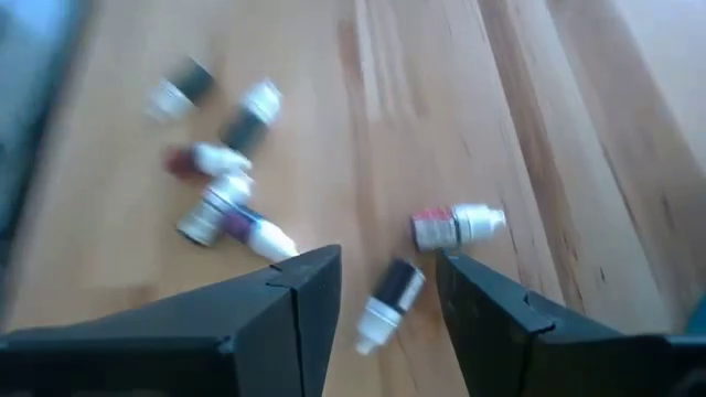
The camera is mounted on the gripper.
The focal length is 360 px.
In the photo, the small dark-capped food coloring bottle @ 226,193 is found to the left of the gripper.
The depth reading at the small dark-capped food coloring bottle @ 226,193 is 205 mm.
